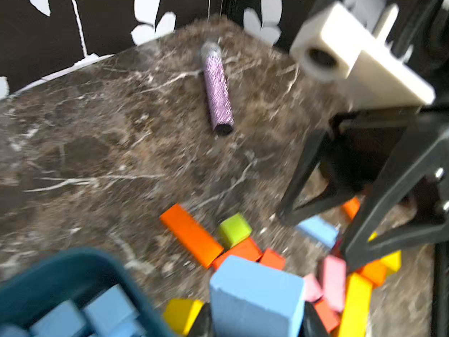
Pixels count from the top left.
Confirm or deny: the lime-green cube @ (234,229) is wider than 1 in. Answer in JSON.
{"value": true}
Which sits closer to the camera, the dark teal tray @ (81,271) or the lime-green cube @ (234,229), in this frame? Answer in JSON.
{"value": "dark teal tray"}
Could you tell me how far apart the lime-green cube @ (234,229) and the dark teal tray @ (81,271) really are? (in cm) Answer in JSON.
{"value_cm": 16.7}
